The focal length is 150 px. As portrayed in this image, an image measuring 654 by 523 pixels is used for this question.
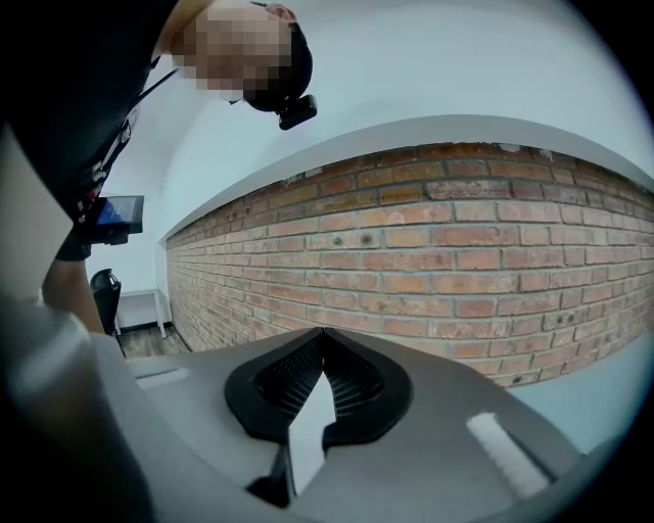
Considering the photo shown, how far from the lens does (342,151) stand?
1.090 feet

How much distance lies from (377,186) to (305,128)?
23.9cm

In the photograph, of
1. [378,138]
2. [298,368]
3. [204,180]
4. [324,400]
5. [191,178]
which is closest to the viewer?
[298,368]

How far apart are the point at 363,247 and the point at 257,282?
0.464 m

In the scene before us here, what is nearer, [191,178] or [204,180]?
[204,180]

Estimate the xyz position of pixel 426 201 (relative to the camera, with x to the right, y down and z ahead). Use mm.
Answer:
(242, -139, 324)

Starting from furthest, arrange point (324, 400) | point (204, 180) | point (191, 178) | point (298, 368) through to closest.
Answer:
point (191, 178) → point (204, 180) → point (324, 400) → point (298, 368)

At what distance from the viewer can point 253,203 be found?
60.6 cm

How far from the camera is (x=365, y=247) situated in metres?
0.403

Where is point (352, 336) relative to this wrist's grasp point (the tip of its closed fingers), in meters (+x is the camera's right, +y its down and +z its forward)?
(0.023, -0.002, -0.012)

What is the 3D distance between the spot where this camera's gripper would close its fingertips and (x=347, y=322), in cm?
36.2

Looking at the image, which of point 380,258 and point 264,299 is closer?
point 380,258

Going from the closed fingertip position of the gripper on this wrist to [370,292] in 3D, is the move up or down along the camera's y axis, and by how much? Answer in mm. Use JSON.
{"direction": "down", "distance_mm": 39}

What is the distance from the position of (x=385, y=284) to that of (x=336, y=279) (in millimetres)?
140

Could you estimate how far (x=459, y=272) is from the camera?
0.979 ft

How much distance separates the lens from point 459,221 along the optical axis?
29.2cm

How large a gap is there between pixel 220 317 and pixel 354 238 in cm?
95.2

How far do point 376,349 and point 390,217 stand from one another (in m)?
0.356

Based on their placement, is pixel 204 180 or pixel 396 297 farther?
pixel 204 180

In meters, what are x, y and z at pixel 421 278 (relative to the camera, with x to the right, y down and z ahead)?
(0.231, 0.048, 0.341)

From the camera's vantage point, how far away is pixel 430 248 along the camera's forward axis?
1.078 feet

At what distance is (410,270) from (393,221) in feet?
0.425

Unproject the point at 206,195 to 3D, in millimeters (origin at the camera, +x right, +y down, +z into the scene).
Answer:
(-548, -288, 570)

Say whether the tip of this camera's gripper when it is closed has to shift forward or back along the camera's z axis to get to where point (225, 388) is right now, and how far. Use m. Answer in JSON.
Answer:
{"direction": "back", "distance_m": 0.064}

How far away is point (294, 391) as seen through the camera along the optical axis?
75 mm

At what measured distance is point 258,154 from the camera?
39.3 centimetres

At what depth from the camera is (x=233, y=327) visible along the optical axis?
74.9 centimetres
